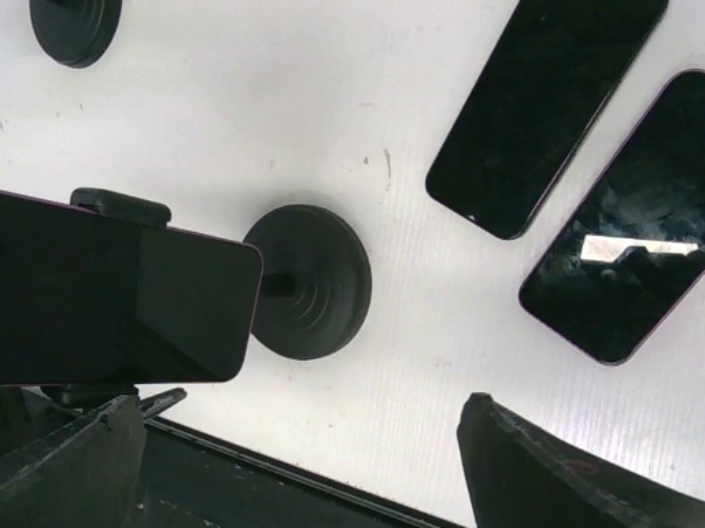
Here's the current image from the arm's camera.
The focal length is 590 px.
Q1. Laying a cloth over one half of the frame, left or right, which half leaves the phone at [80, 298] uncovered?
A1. right

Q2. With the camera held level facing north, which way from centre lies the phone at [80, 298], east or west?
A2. west

